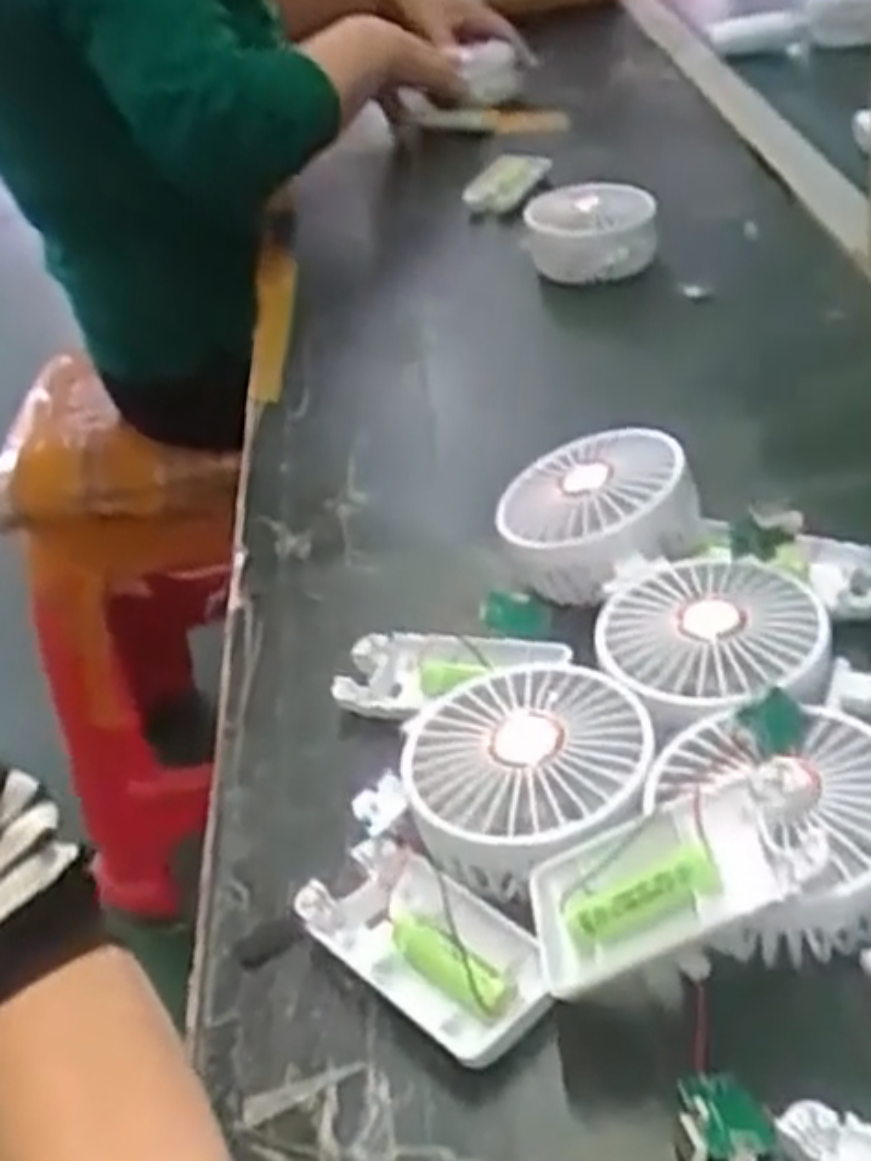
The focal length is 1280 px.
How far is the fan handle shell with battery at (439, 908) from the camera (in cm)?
41.9
